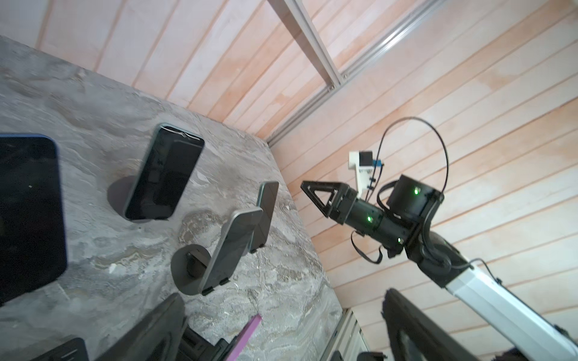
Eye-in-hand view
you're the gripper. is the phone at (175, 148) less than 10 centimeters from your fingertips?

Nope

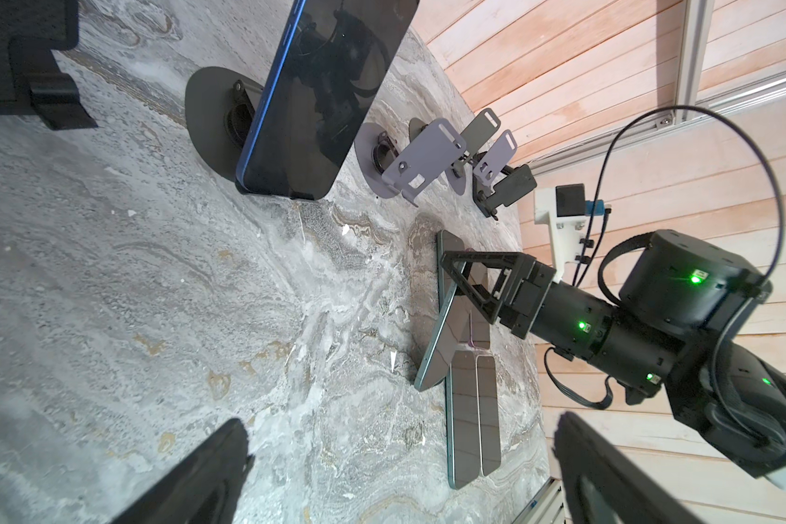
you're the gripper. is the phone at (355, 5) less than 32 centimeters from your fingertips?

Yep

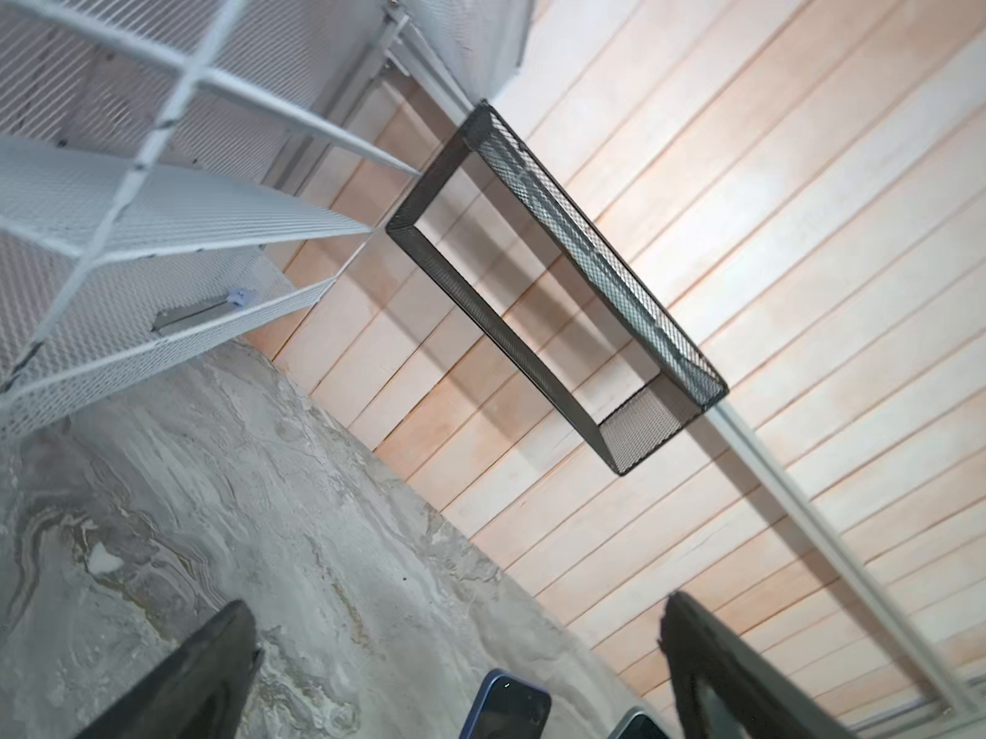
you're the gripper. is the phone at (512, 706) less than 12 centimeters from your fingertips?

Nope

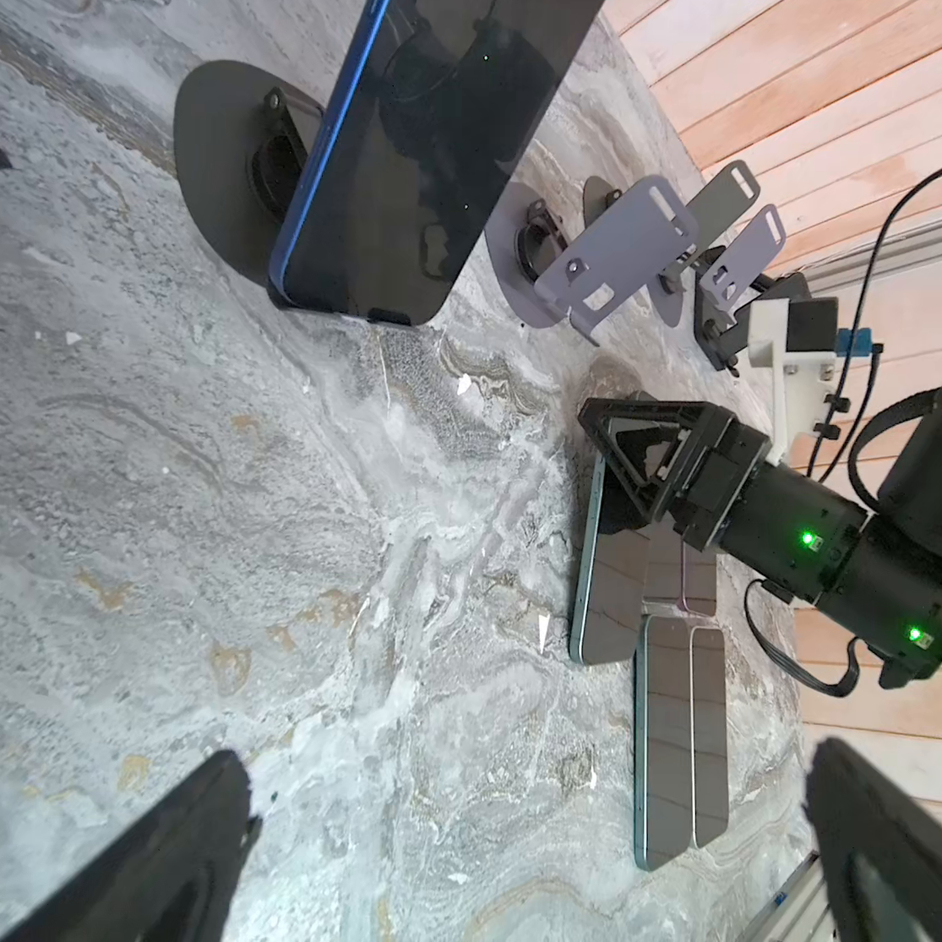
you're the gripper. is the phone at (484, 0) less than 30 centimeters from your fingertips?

Yep

